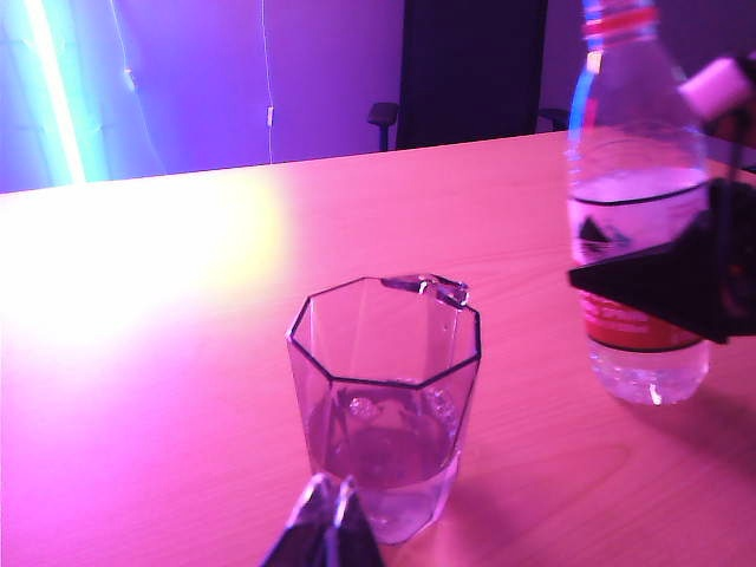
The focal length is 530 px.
[request] Before grasping the bottle, what lateral and vertical alignment move is needed? Tell me briefly.
[reply] Jog 12.7 cm right and 0.9 cm up.
[request] How far ahead of your fingertips is the bottle, counting only the way the gripper faces? Tell me briefly.
[reply] Still 19.5 cm.
